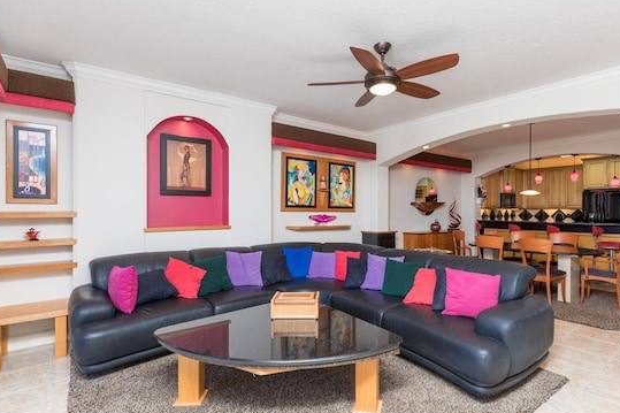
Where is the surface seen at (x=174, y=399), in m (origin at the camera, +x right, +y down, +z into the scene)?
(-0.92, 1.32, 2.33)

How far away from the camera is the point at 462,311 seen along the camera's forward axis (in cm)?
274

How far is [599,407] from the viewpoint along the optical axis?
209 cm

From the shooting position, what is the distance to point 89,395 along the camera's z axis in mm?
2426

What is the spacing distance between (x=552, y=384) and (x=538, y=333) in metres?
0.40

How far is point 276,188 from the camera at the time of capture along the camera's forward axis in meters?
5.11

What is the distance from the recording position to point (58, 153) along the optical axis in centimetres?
361

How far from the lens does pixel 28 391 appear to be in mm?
2530

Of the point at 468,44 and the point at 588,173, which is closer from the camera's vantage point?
the point at 468,44

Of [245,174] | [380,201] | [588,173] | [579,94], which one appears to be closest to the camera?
[579,94]

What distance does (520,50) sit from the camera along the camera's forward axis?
2.83 metres

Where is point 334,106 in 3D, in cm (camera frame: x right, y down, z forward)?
(33, -134, 452)

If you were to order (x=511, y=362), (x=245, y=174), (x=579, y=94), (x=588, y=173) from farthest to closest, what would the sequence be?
(x=588, y=173) > (x=245, y=174) > (x=579, y=94) > (x=511, y=362)

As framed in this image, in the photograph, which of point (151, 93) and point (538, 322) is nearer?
point (538, 322)

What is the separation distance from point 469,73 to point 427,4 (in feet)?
4.46

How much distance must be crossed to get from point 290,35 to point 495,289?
266 cm

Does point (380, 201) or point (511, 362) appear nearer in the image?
point (511, 362)

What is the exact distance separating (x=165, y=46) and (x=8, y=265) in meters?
2.54

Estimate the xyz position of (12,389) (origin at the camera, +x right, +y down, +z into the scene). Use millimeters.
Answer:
(-2161, 1335, 2571)

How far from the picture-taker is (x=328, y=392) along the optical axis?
2.33 metres

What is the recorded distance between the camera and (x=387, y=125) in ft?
18.1

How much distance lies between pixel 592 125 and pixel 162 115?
633 centimetres

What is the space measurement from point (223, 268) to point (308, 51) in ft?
7.82
